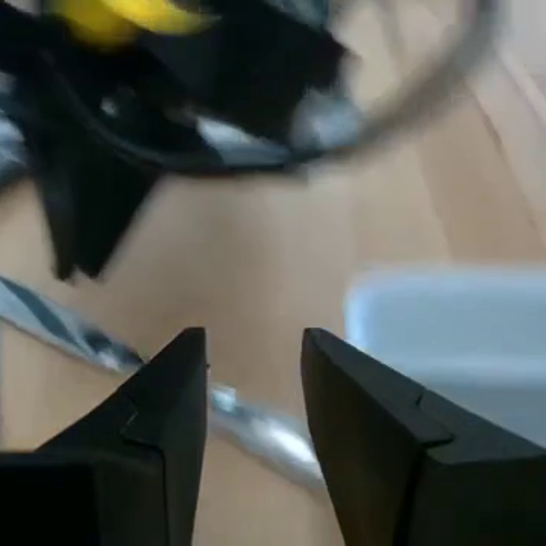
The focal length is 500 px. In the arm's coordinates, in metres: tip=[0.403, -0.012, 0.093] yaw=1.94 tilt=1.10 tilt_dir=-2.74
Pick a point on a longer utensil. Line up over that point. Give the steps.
Longer utensil: at (266, 433)
Where the gripper would land: (250, 508)
Gap right in the image ≈ 0.008 m
Gap up in the image ≈ 0.028 m
Image right, in the arm's axes = (cos(yaw), sin(yaw)) = (cos(1.94), sin(1.94)) = (-0.361, 0.933)
Image up, in the arm's axes = (-sin(yaw), cos(yaw)) = (-0.933, -0.361)
Move = gap right * image right + gap up * image up = 0.008 * (-0.361, 0.933) + 0.028 * (-0.933, -0.361) = (-0.029, -0.003) m
New position = tip + move = (0.403, -0.012) + (-0.029, -0.003) = (0.374, -0.015) m
Length of the move = sqrt((-0.029)^2 + (-0.003)^2) = 0.029 m
Lined up already (within 0.02 m)? 0.029 >= 0.02, so no
